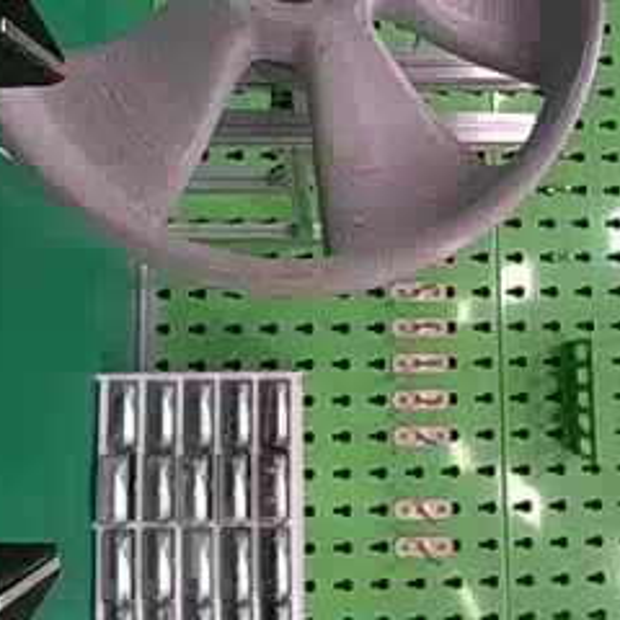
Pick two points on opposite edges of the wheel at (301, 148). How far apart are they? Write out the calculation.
Real size ≈ 23.3 cm
Edges: (11, 148), (559, 148)
Size in the image = 559 − 11 = 548 px
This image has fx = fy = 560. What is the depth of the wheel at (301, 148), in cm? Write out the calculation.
Distance = focal length × real size ÷ size in the image = 560 × 23.3 ÷ 548 = 23.8 cm
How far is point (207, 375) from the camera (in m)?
0.62
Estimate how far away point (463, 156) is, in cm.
26.1
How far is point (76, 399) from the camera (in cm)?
57.6
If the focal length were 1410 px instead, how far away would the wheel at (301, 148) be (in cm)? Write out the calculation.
Distance = focal length × real size ÷ size in the image = 1410 × 23.3 ÷ 548 = 60.0 cm
